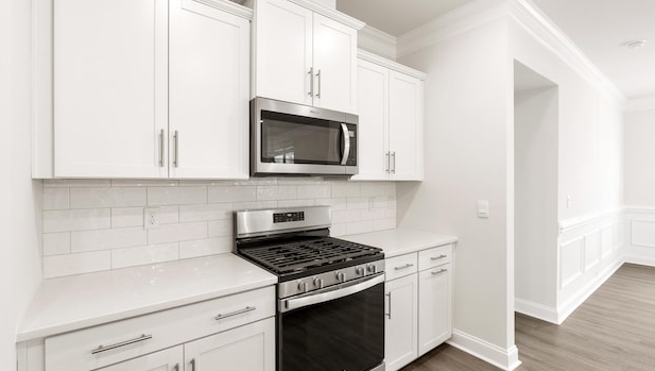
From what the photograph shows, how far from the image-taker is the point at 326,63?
2.12 meters

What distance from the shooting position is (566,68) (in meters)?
3.33

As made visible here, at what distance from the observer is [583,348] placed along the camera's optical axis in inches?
104

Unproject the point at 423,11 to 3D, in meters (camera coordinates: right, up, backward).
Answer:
(0.81, 1.48, -2.66)

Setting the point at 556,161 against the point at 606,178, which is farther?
the point at 606,178

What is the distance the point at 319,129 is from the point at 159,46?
0.99m

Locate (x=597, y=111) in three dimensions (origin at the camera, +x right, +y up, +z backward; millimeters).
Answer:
(3644, 1003, -4208)

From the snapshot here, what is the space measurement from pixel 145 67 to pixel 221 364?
1.44 meters

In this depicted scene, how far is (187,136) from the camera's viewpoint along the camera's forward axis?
5.41ft

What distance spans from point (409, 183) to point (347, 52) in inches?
56.4

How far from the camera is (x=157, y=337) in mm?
1246

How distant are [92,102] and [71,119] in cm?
11

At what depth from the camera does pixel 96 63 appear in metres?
1.41

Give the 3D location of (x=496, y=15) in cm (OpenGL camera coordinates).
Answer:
(131, 132, -243)

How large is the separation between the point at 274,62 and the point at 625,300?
4.84 meters

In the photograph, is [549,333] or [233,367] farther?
[549,333]

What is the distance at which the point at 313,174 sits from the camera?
6.89 feet

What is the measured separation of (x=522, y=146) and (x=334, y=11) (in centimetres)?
249

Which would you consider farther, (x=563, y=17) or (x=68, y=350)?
(x=563, y=17)

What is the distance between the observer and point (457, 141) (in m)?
2.70

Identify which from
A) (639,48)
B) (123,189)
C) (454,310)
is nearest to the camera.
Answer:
(123,189)

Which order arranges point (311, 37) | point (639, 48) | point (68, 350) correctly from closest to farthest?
point (68, 350)
point (311, 37)
point (639, 48)

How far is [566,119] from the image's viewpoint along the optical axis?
3.29 meters
